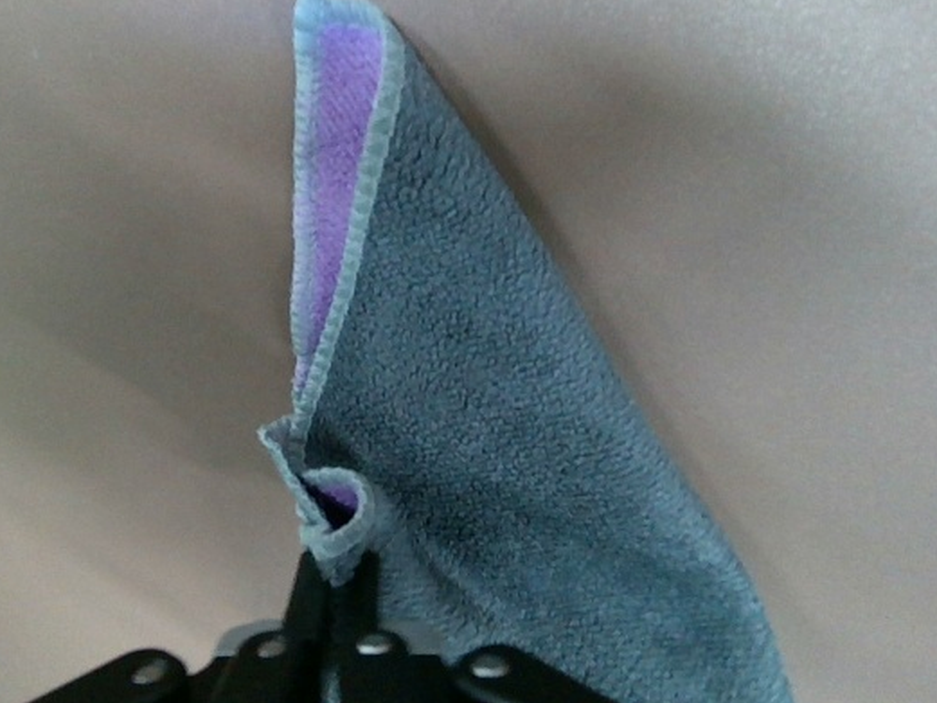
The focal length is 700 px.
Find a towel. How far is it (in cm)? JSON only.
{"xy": [464, 437], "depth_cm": 16.5}
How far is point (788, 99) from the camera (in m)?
0.127
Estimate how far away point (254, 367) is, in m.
0.186
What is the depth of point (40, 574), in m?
0.250
